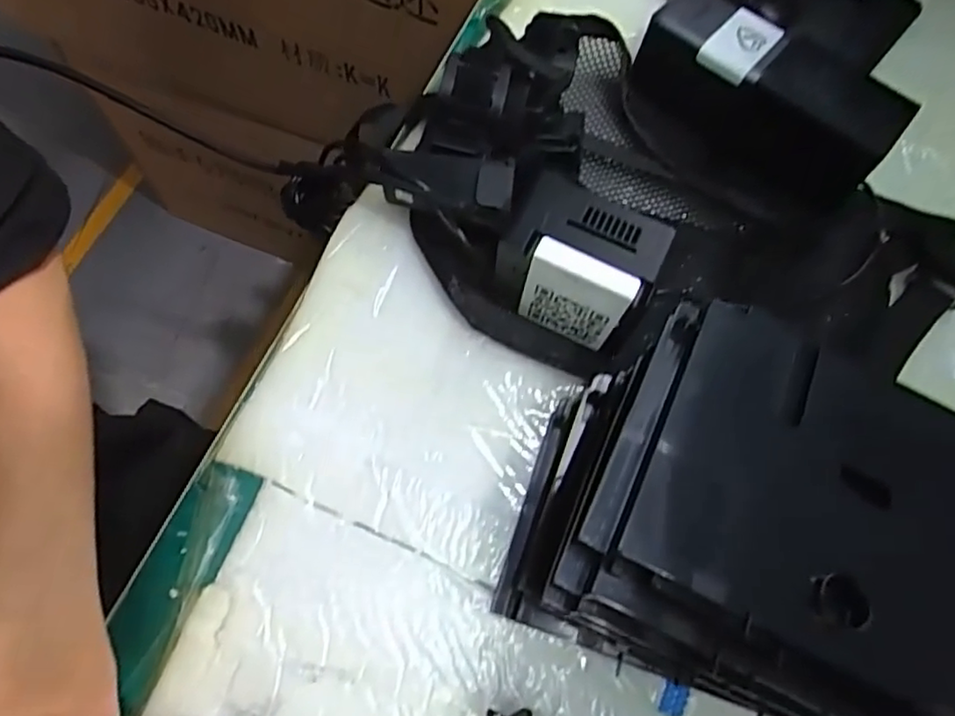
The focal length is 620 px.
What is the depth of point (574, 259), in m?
0.304
